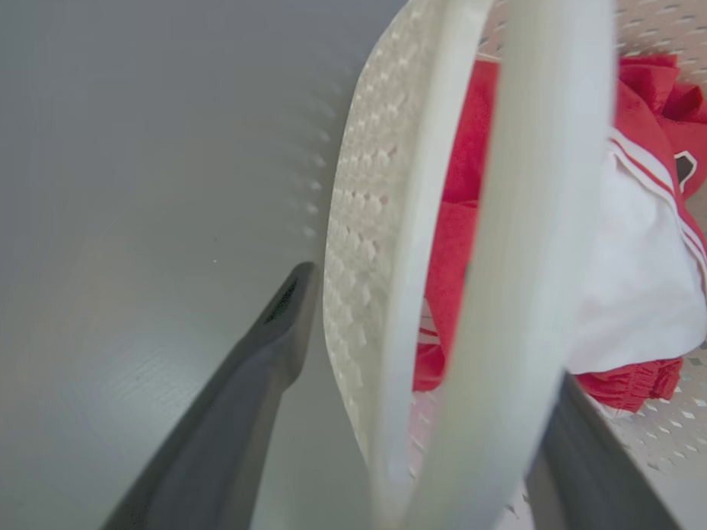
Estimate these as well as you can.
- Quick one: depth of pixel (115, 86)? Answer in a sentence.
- Measured from the camera, pixel (115, 86) is 0.151 m away.
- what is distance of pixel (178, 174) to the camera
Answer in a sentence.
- Relative to the camera, pixel (178, 174) sits at a depth of 0.168 m.
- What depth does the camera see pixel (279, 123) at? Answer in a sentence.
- The camera is separated from pixel (279, 123) by 0.174 m.
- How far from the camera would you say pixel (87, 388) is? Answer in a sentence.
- In this image, the depth of pixel (87, 388) is roughly 0.180 m.
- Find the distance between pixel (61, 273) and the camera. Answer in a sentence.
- The range from the camera to pixel (61, 273) is 0.162 m.
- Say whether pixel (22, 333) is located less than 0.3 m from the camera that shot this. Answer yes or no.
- Yes
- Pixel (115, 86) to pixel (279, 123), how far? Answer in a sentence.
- The direct distance between pixel (115, 86) and pixel (279, 123) works out to 0.067 m.
